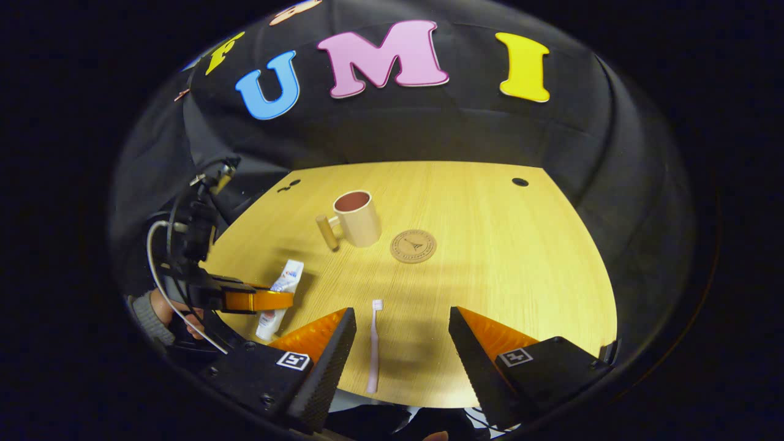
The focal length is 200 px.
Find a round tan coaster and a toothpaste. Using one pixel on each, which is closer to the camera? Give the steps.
Round tan coaster: pixel (412, 247), depth ≈ 36.2 cm
Toothpaste: pixel (286, 282), depth ≈ 25.0 cm
Depths: 25.0 < 36.2
Closer: toothpaste
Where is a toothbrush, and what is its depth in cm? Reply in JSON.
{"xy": [376, 302], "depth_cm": 28.2}
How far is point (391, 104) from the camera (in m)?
0.490
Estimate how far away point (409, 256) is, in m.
0.345
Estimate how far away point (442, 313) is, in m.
0.249
